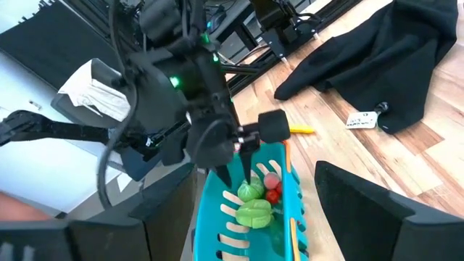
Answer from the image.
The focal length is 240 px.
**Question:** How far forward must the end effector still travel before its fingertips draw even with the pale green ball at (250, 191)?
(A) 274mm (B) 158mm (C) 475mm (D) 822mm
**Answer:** (A) 274mm

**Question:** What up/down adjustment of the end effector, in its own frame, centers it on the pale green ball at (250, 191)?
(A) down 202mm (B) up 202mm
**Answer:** (A) down 202mm

